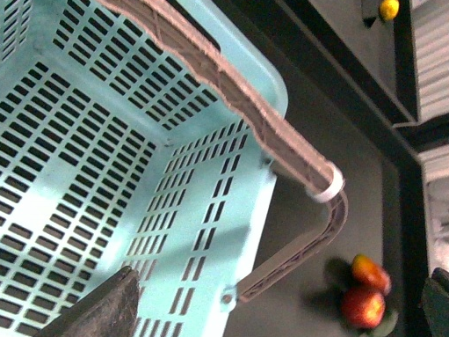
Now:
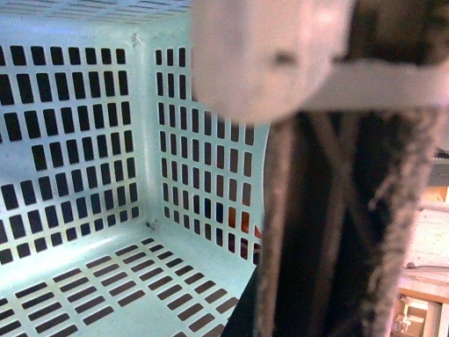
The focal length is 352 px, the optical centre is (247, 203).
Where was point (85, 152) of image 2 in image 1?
hidden
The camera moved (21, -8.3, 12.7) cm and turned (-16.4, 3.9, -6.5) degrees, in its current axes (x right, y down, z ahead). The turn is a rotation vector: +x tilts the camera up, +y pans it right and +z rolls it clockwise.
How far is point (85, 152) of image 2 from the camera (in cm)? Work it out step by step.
In image 1: hidden, so can't triangulate
Estimated depth: about 30.7 cm
